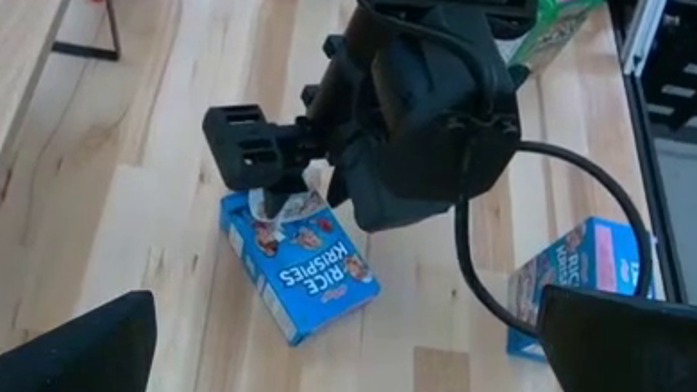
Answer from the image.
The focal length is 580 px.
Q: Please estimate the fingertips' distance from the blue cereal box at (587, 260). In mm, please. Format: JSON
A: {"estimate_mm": 343}
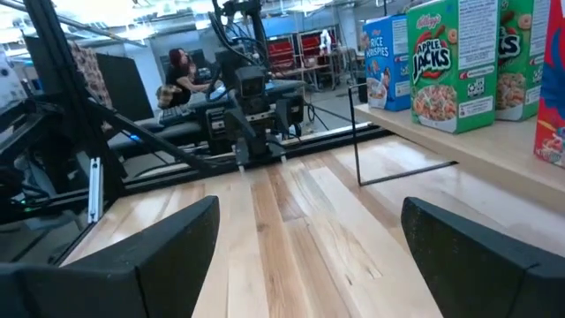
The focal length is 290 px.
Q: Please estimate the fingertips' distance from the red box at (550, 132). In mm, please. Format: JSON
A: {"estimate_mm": 184}
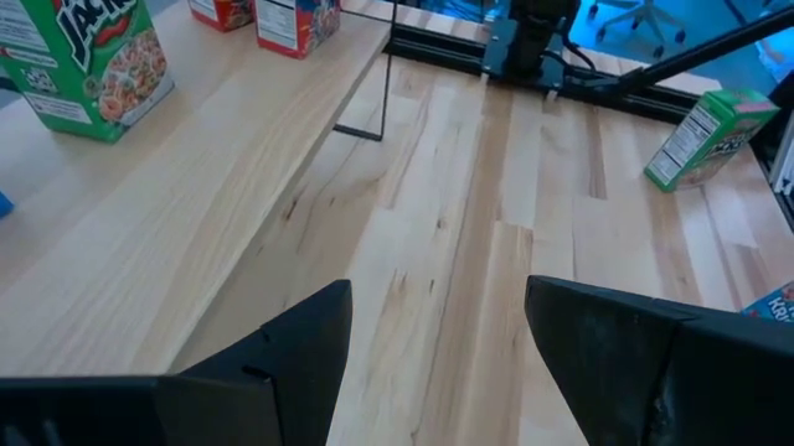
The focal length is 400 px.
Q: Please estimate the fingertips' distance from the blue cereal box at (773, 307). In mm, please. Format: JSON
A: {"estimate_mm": 362}
